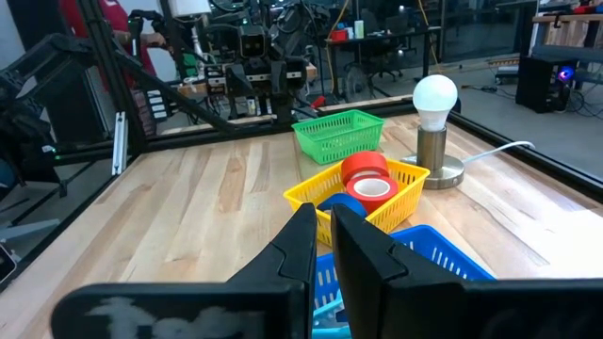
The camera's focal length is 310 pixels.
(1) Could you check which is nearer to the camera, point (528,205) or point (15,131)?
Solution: Point (528,205) is closer.
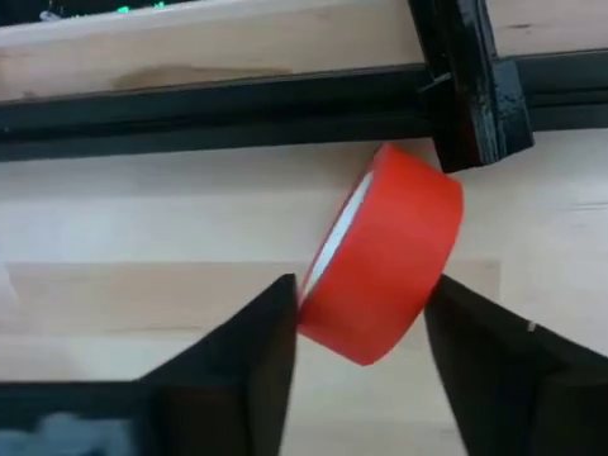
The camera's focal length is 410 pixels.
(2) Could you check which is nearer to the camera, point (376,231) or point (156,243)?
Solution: Point (376,231) is closer.
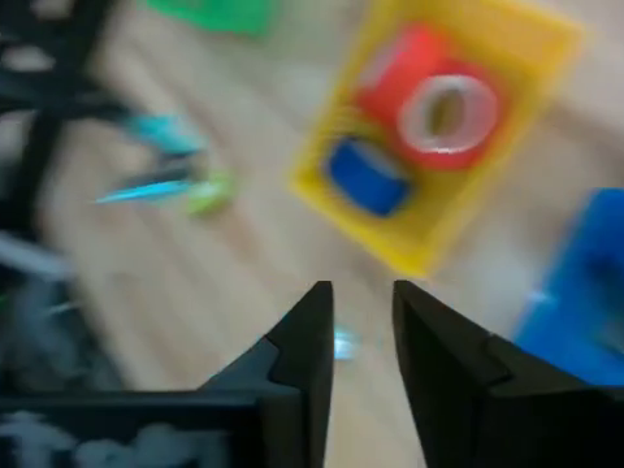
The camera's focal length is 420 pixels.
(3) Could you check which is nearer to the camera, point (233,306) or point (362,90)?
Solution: Point (362,90) is closer.
